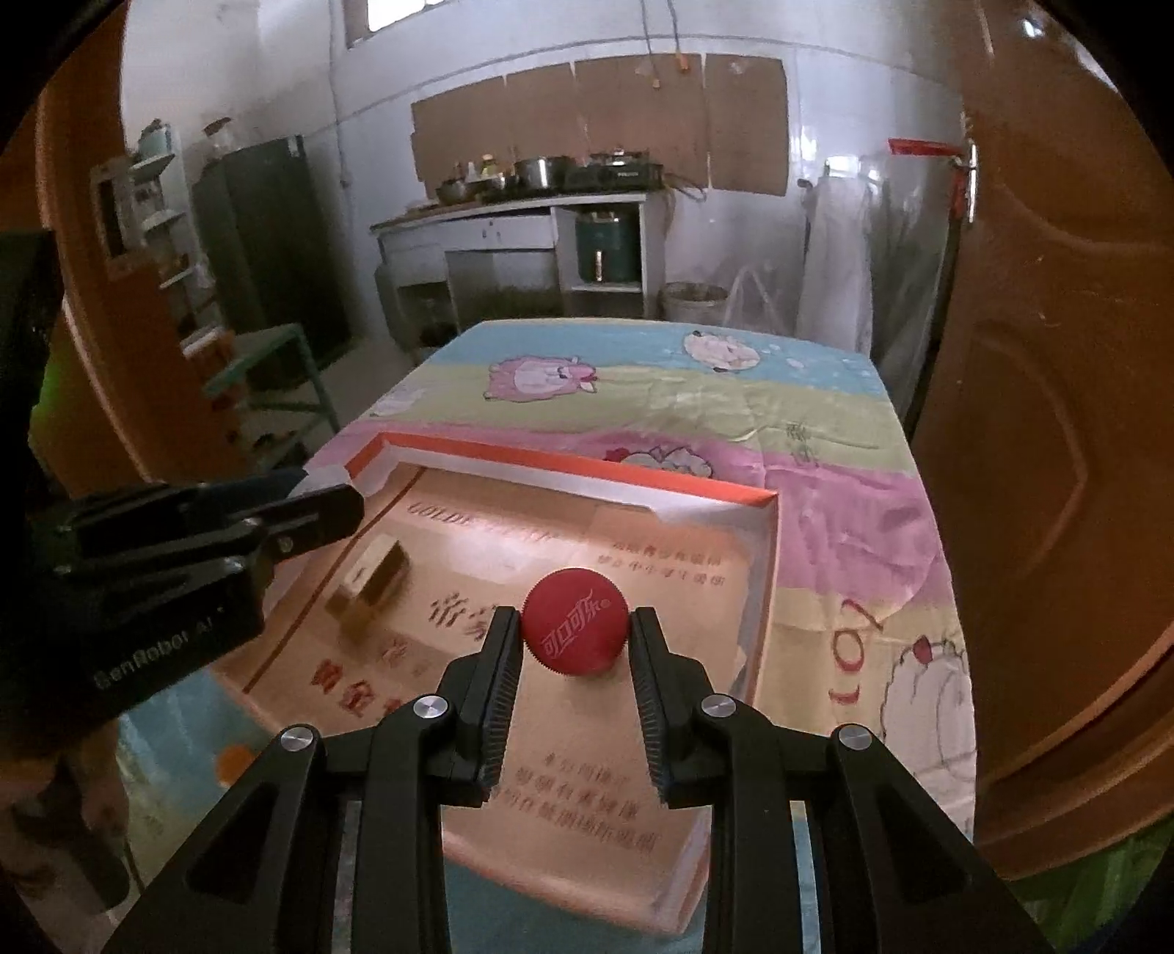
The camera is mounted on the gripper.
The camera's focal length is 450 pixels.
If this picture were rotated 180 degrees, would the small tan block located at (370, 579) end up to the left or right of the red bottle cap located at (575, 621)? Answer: Right
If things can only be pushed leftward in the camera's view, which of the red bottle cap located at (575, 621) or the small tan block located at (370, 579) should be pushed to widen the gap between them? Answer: The small tan block
